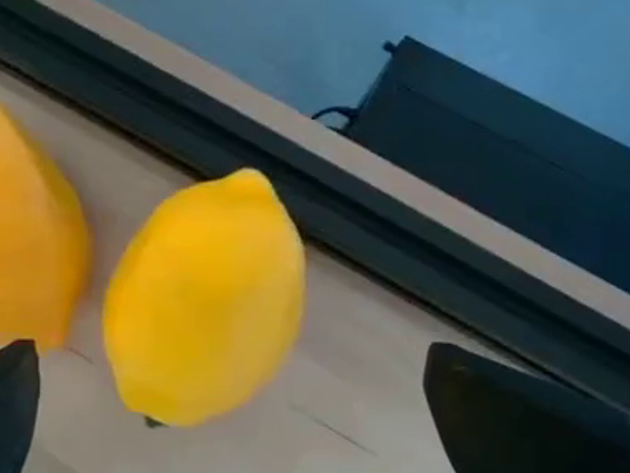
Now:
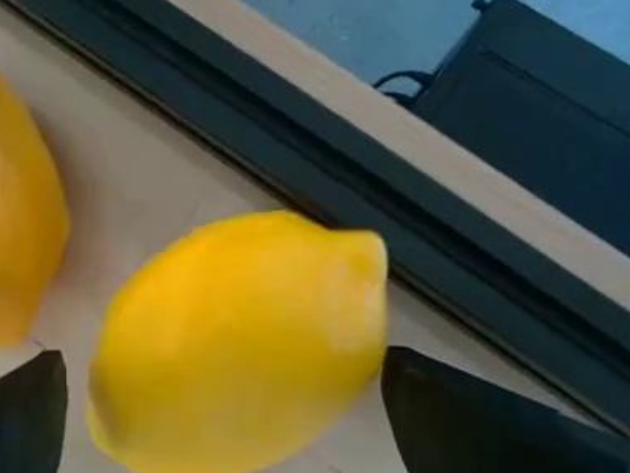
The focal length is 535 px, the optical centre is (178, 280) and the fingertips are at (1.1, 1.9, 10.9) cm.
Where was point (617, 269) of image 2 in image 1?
[521, 247]
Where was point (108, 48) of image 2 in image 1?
[121, 110]
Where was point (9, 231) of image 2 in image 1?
[55, 252]
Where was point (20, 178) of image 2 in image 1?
[61, 210]
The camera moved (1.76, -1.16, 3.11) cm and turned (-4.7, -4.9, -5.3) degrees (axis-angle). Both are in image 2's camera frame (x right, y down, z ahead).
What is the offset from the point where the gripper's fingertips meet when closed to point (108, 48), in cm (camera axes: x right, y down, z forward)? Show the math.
Match in image 1: (121, 110)
Lens distortion: small
Corrected for the turn = (121, 110) rotated by (4.7, 4.9, 5.3) degrees = (184, 59)
Parallax in x = 184 − 108 = 76 px
Pixels from centre = 184 − 178 = 6 px
Depth = (focal length × move right − pixels from centre × move ahead) ÷ parallax = (535 × 1.76 − 6 × 3.11) ÷ 76 = (941.6 − 18.66) ÷ 76 = 922.94 ÷ 76 = 12.1 cm
Right of the camera = (x − centre x) × depth ÷ focal length = (108 − 178) × 12.1 ÷ 535 = -1.6 cm
Down from the camera = (y − centre y) × depth ÷ focal length = (48 − 280) × 12.1 ÷ 535 = -5.2 cm
From the fingertips = (right, down, depth) − fingertips = (-1.6, -5.2, 12.1) − (1.1, 1.9, 10.9) = (-2.7, -7.1, 1.2) cm
Is that point where the fingertips would close? no
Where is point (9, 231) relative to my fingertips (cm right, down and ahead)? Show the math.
Match in image 1: (55, 252)
Lens distortion: small
Corrected for the turn = (55, 252) rotated by (4.7, 4.9, 5.3) degrees = (107, 199)
Parallax in x = 107 − 9 = 98 px
Pixels from centre = 107 − 178 = -71 px
Depth = (focal length × move right − pixels from centre × move ahead) ÷ parallax = (535 × 1.76 − (-71) × 3.11) ÷ 98 = (941.6 − (-220.81)) ÷ 98 = 1162.41 ÷ 98 = 11.9 cm
Right of the camera = (x − centre x) × depth ÷ focal length = (9 − 178) × 11.9 ÷ 535 = -3.8 cm
Down from the camera = (y − centre y) × depth ÷ focal length = (231 − 280) × 11.9 ÷ 535 = -1.1 cm
From the fingertips = (right, down, depth) − fingertips = (-3.8, -1.1, 11.9) − (1.1, 1.9, 10.9) = (-4.9, -3.0, 1.0) cm
Is that point where the fingertips would close? no
